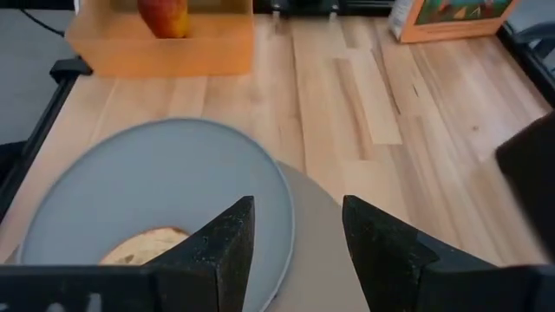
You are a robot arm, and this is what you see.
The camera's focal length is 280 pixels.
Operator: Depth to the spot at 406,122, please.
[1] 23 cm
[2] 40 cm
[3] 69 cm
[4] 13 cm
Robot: [2] 40 cm
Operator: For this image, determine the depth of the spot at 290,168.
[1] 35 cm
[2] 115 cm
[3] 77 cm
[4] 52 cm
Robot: [1] 35 cm
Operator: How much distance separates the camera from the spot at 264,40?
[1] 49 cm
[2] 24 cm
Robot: [1] 49 cm
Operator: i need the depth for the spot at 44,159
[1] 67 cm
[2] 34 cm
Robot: [2] 34 cm
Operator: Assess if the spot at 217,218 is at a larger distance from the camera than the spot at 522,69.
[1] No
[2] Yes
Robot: [1] No
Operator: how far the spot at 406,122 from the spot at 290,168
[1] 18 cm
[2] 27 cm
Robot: [1] 18 cm
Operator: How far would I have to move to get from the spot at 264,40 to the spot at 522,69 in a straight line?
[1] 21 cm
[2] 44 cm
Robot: [2] 44 cm
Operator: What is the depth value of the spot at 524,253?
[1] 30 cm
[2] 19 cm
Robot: [1] 30 cm
